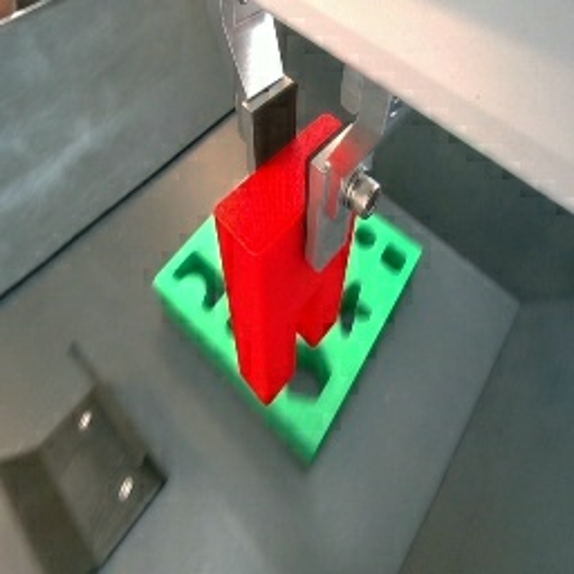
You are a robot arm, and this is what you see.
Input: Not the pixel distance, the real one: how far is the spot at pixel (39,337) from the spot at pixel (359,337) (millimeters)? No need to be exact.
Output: about 384 mm
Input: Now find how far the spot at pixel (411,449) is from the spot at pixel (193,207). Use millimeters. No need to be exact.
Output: about 375 mm
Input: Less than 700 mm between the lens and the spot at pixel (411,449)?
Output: yep
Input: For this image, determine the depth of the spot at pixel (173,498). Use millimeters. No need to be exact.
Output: about 352 mm
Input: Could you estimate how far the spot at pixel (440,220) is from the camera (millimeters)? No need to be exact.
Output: about 485 mm
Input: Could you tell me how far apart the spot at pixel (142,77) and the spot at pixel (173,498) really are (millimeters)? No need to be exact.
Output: about 448 mm
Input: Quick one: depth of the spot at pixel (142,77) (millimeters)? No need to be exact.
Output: about 527 mm
